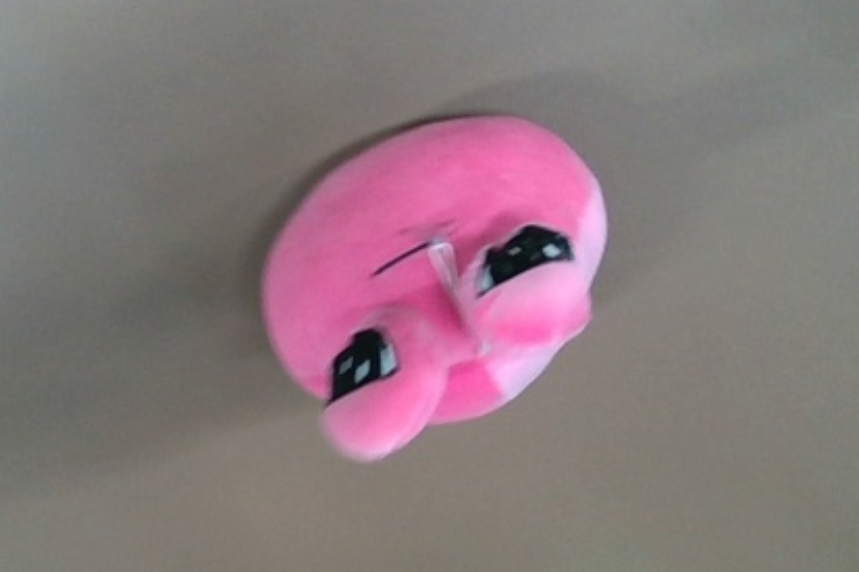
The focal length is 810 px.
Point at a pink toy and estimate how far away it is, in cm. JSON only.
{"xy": [429, 279], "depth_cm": 35.8}
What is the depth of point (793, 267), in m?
0.502
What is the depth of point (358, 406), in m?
0.332
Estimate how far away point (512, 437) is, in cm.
57.5
